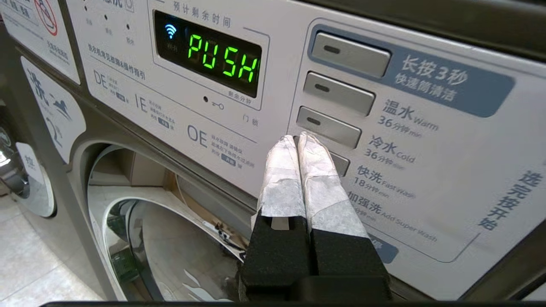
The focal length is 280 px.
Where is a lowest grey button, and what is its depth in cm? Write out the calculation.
Pixel: (361, 58)
Endpoints: (313, 44), (386, 65)
Size in the image = sqrt((386 - 313)^2 + (65 - 44)^2) = 76 px
Physical size ≈ 2.8 cm
Depth = focal length * physical size / size in the image = 280 * 2.8 / 76 = 10.3 cm
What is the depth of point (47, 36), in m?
0.240
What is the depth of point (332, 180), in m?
0.097
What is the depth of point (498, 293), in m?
0.116
